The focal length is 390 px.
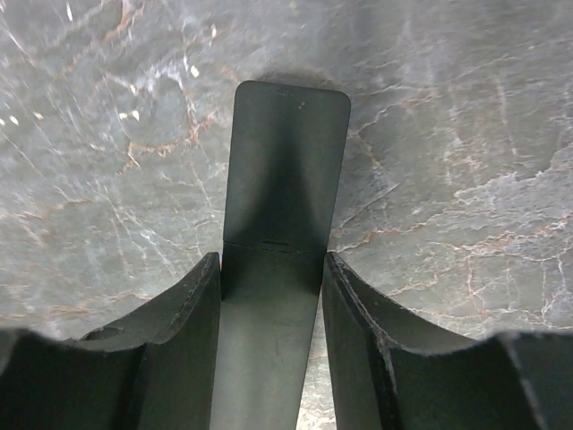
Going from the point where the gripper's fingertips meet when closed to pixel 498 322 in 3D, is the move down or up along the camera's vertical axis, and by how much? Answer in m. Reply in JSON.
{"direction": "down", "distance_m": 0.025}

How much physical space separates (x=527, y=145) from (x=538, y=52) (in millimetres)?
29

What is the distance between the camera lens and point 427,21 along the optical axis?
0.122m

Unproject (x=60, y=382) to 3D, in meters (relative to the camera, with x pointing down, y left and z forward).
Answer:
(0.016, 0.021, 0.036)

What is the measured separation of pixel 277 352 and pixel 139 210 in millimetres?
85

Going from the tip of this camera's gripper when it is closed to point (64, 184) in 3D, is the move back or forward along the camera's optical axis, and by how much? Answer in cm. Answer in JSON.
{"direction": "forward", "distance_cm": 2.4}

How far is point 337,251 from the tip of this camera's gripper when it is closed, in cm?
2.7

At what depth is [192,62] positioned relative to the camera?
141 millimetres

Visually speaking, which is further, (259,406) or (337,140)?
(259,406)

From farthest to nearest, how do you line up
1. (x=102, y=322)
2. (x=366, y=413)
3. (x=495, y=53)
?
(x=102, y=322), (x=495, y=53), (x=366, y=413)

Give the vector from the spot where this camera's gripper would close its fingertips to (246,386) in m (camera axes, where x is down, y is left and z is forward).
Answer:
(0.053, 0.011, 0.008)

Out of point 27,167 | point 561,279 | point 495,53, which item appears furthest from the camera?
point 27,167

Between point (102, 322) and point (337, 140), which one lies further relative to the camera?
point (102, 322)

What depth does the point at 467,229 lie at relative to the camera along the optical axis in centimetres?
14.3

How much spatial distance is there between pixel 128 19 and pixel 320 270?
0.115 metres

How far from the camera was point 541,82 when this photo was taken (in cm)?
12.2

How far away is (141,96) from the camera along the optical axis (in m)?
0.150

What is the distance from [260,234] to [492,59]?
3.69 inches

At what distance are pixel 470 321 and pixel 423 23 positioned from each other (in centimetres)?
11.2

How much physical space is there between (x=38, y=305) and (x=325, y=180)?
0.176 m

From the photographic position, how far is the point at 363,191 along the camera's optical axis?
0.146 metres

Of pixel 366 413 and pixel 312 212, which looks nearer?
pixel 366 413

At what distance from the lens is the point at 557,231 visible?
0.449ft

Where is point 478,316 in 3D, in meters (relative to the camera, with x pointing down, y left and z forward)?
(0.040, -0.076, 0.155)

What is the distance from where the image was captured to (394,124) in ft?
0.443

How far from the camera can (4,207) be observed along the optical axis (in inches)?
7.33

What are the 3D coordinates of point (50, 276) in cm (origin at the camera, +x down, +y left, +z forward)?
(3.2, 12.2, 19.6)
